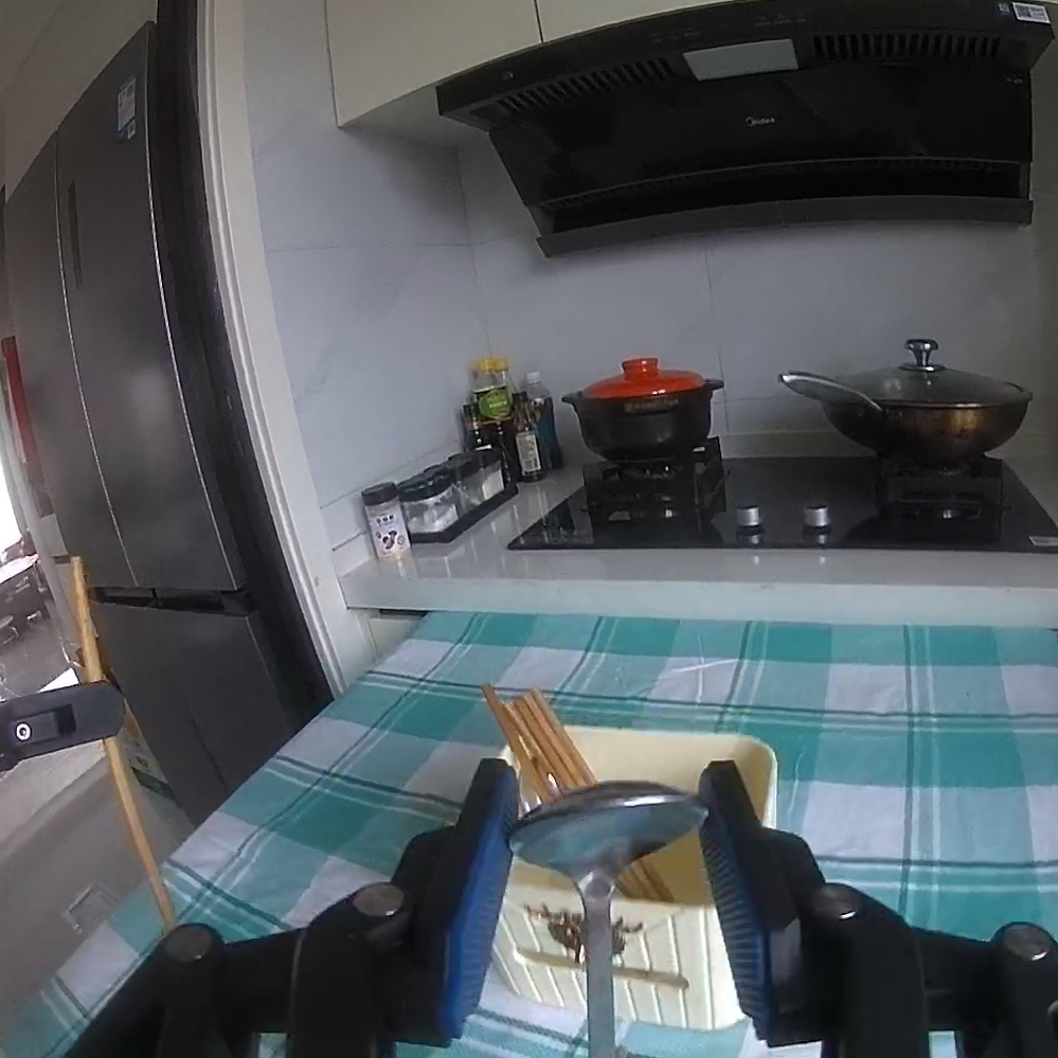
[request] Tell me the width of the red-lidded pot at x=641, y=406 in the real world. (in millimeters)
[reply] 209
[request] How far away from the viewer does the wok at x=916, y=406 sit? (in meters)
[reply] 0.707
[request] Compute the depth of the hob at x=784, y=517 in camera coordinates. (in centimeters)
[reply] 86.3
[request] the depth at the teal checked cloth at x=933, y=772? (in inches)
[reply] 18.3
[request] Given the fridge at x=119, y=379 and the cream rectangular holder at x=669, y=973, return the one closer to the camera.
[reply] cream rectangular holder
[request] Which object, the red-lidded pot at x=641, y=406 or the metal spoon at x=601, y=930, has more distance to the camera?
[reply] red-lidded pot
